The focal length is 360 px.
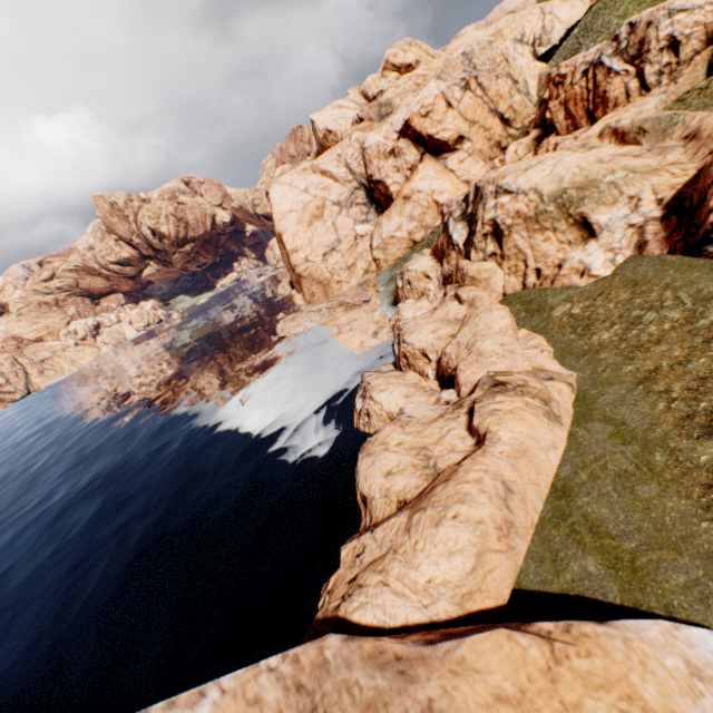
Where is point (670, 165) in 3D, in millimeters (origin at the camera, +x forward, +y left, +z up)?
(19906, -17511, 10669)

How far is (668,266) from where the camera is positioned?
16.8 metres

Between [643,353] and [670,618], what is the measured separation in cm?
974

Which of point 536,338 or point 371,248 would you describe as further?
point 371,248

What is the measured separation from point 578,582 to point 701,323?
11122 mm

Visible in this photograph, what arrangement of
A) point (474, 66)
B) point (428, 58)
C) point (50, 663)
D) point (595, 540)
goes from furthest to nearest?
point (428, 58)
point (474, 66)
point (50, 663)
point (595, 540)

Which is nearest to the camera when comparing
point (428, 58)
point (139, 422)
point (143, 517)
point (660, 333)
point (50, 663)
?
point (660, 333)

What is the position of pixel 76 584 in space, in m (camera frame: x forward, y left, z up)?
(21.77, 17.11, -13.91)

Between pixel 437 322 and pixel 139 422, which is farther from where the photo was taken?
pixel 139 422

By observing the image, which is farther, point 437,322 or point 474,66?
point 474,66

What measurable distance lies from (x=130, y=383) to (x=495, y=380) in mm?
68413

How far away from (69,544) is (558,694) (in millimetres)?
32544

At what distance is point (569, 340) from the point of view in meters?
17.8

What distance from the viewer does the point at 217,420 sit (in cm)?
3384

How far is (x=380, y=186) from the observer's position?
58500 millimetres

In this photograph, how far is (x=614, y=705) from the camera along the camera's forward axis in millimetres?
6066

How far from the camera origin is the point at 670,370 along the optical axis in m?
13.3

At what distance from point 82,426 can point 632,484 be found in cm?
6551

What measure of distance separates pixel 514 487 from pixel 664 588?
402cm

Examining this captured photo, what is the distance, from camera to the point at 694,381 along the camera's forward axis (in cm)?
1245

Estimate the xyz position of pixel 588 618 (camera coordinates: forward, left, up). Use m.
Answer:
(9.42, -6.14, -6.93)

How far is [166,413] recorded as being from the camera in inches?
1647

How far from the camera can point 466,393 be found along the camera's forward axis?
671 inches
